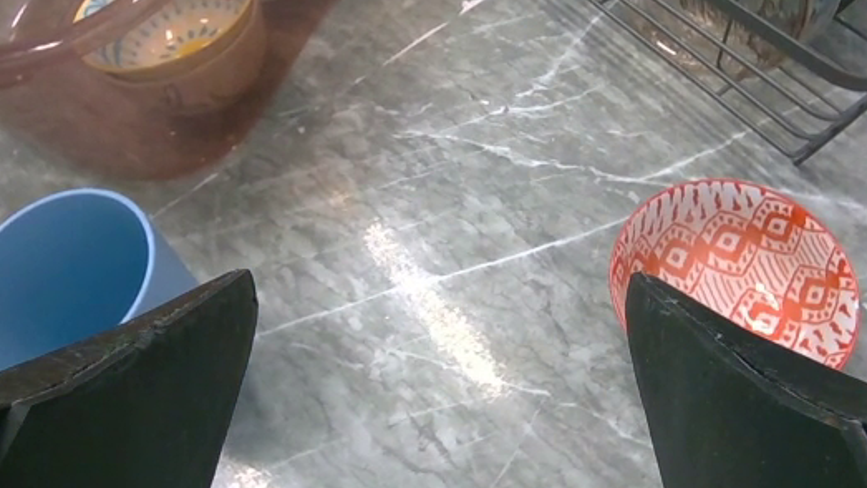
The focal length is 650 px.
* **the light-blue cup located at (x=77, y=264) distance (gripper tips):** 25 cm
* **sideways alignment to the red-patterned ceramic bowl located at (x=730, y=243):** right by 16 cm
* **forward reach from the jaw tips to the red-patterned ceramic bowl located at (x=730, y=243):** 14 cm
